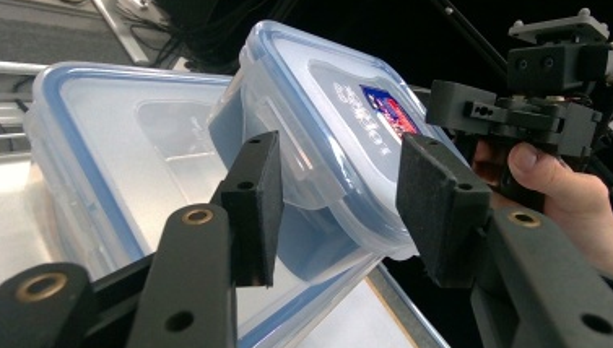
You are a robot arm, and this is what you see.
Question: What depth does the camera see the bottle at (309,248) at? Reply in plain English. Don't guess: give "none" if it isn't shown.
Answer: none

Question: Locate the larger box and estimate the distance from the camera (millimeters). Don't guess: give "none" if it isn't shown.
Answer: (111,139), 125 millimeters

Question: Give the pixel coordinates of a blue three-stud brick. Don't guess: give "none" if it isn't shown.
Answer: none

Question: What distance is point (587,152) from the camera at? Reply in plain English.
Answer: Point (587,152) sits about 209 millimeters away.

